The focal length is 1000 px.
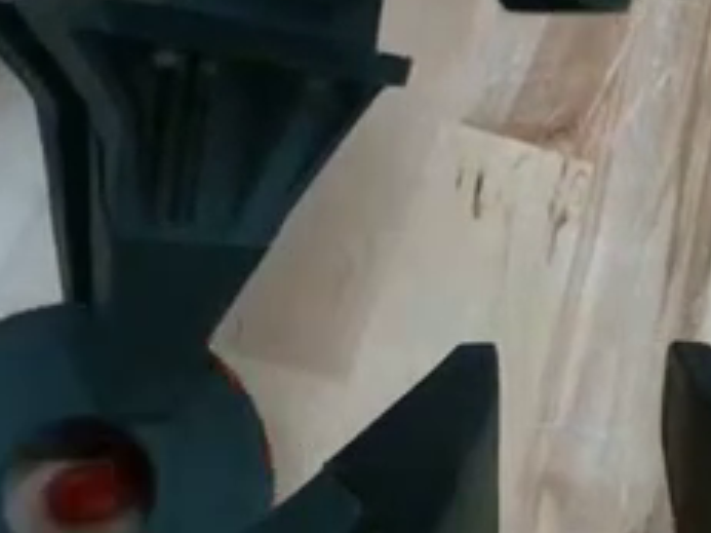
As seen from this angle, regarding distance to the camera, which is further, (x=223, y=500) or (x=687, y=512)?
(x=223, y=500)

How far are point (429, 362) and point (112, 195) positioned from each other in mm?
99

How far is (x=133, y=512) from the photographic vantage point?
0.20 metres

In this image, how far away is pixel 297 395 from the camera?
0.23m

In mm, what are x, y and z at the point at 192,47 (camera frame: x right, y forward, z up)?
(-24, 152, 33)

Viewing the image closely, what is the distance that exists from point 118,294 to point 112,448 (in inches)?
1.37

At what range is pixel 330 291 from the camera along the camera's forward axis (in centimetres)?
24.6

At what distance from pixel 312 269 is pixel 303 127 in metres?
0.09

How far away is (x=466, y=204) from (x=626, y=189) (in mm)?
45

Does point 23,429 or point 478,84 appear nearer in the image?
point 23,429

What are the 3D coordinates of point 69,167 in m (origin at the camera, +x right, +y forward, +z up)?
(-0.052, 0.189, 0.018)

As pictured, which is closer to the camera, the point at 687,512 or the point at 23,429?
the point at 687,512

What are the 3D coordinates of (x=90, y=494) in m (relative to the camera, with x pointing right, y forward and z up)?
(-0.048, 0.192, -0.042)

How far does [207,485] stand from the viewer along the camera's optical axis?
7.68 inches

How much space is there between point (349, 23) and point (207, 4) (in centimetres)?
2.3

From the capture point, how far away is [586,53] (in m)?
0.29

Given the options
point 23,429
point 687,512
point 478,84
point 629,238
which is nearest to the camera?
point 687,512

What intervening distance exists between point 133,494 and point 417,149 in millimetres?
119

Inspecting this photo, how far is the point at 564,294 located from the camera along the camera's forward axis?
248 mm

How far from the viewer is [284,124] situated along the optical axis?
0.17 meters

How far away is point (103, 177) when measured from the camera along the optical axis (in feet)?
0.56

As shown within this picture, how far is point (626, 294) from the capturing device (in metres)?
0.25

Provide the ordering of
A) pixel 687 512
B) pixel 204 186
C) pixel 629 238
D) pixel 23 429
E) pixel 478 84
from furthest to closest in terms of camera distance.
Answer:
pixel 478 84 → pixel 629 238 → pixel 23 429 → pixel 204 186 → pixel 687 512
